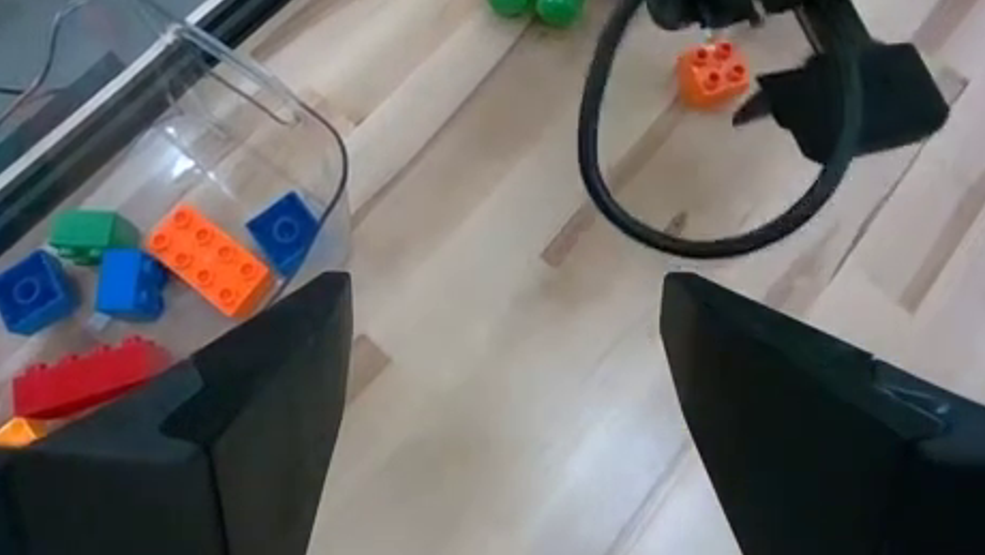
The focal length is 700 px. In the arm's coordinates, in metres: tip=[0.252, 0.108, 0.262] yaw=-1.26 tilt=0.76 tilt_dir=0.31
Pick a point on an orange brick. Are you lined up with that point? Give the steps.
Orange brick: at (200, 253)
Spot straight below the gripper: (466, 426)
Error right in the image ≈ -0.140 m
Error up in the image ≈ 0.084 m
Image right, in the arm's axes = (cos(yaw), sin(yaw)) = (cos(-1.26), sin(-1.26)) = (0.306, -0.952)
Image up, in the arm's axes = (-sin(yaw), cos(yaw)) = (0.952, 0.306)
Move = error right × image right + error up × image up = -0.140 × (0.306, -0.952) + 0.084 × (0.952, 0.306) = (0.037, 0.159) m
Goal = tip + move = (0.252, 0.108) + (0.037, 0.159) = (0.289, 0.267) m
Distance to move = √(0.037² + 0.159²) = 0.163 m
Lined up (within 0.02 m)? 0.163 ≥ 0.02, so no
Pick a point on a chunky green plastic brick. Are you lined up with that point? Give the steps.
Chunky green plastic brick: at (91, 232)
Spot straight below the gripper: (466, 426)
Error right in the image ≈ -0.193 m
Error up in the image ≈ 0.090 m
Image right, in the arm's axes = (cos(yaw), sin(yaw)) = (cos(-1.26), sin(-1.26)) = (0.306, -0.952)
Image up, in the arm's axes = (-sin(yaw), cos(yaw)) = (0.952, 0.306)
Move = error right × image right + error up × image up = -0.193 × (0.306, -0.952) + 0.090 × (0.952, 0.306) = (0.027, 0.211) m
Goal = tip + move = (0.252, 0.108) + (0.027, 0.211) = (0.279, 0.319) m
Distance to move = √(0.027² + 0.211²) = 0.213 m
Lined up (within 0.02 m)? 0.213 ≥ 0.02, so no
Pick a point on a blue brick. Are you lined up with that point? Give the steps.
Blue brick: at (28, 290)
Spot straight below the gripper: (466, 426)
Error right in the image ≈ -0.229 m
Error up in the image ≈ 0.064 m
Image right, in the arm's axes = (cos(yaw), sin(yaw)) = (cos(-1.26), sin(-1.26)) = (0.306, -0.952)
Image up, in the arm's axes = (-sin(yaw), cos(yaw)) = (0.952, 0.306)
Move = error right × image right + error up × image up = -0.229 × (0.306, -0.952) + 0.064 × (0.952, 0.306) = (-0.009, 0.238) m
Goal = tip + move = (0.252, 0.108) + (-0.009, 0.238) = (0.243, 0.346) m
Distance to move = √((-0.009)² + 0.238²) = 0.238 m
Lined up (within 0.02 m)? 0.238 ≥ 0.02, so no
